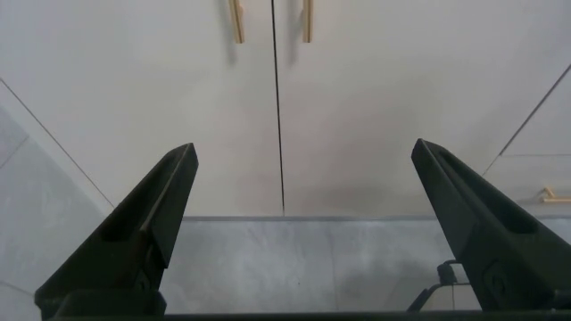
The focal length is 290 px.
Q: Which of point (318, 196) and the double cabinet doors at pixel (277, 106) is at the front, depth-wise?
A: double cabinet doors at pixel (277, 106)
Q: Say the depth of point (404, 186). Use centimetres.
A: 63.8
Q: Can you tell how far point (336, 20) is from the camera in centimetres?
A: 35.8
Q: Checking: how far is point (336, 20) from the double cabinet doors at pixel (277, 106) in centimetres?
A: 15.8
